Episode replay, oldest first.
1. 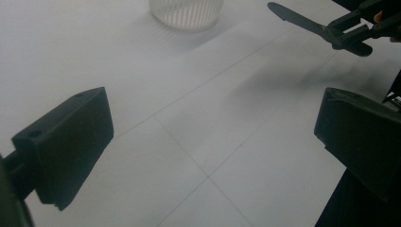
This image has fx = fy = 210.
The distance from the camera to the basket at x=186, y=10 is 29.6 cm.
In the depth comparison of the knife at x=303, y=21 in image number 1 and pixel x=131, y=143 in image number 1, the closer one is pixel x=131, y=143 in image number 1.
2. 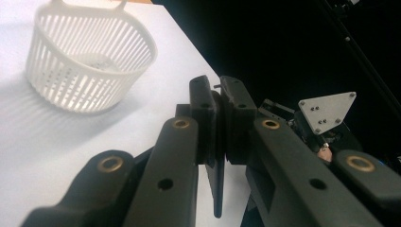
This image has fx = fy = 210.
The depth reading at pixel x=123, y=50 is 31.0 cm.
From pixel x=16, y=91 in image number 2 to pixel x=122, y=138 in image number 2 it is 12.7 cm.
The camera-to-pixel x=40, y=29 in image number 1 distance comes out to 26.9 cm.
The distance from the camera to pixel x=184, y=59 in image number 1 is 29.5 cm.
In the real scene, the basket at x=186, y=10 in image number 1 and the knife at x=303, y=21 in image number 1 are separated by 15.7 cm, point to point.
